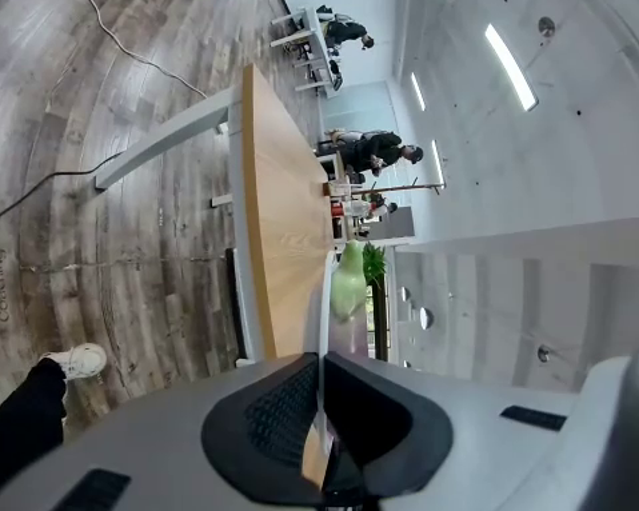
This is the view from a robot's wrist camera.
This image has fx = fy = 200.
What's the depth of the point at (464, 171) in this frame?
approximately 3827 mm
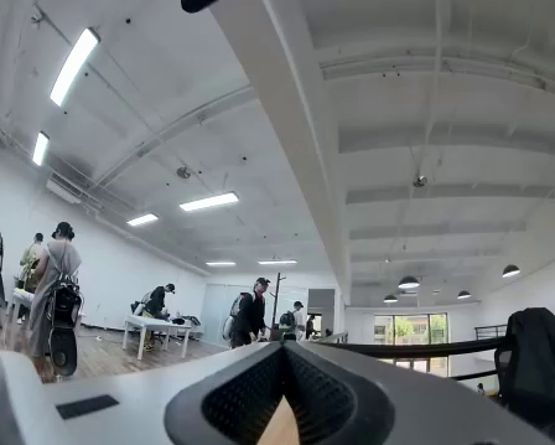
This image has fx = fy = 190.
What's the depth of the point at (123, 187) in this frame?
approximately 3838 mm
